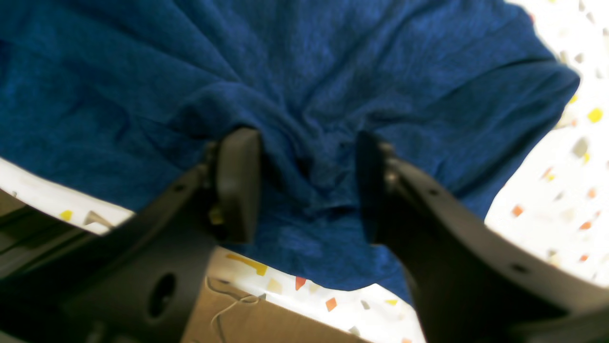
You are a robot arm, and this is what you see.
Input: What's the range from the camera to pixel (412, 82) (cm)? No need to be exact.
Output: 14 cm
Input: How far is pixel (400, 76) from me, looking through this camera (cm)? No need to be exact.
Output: 14 cm
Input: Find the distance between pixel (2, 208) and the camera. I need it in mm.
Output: 231 mm
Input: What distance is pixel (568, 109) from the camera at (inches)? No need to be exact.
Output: 6 in
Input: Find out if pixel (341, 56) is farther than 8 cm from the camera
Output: yes
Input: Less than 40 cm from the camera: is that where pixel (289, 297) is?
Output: yes
